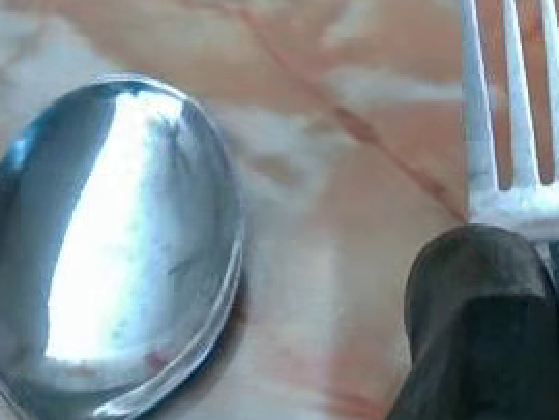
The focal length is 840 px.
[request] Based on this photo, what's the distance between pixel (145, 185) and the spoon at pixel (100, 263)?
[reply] approximately 1.3 cm
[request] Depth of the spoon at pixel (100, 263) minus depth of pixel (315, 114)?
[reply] approximately -3.1 cm
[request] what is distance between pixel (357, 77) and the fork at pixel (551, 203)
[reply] approximately 4.6 cm
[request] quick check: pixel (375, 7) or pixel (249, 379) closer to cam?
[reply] pixel (249, 379)
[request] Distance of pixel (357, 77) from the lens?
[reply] approximately 14.5 cm
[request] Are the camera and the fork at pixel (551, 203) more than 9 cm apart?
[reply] yes
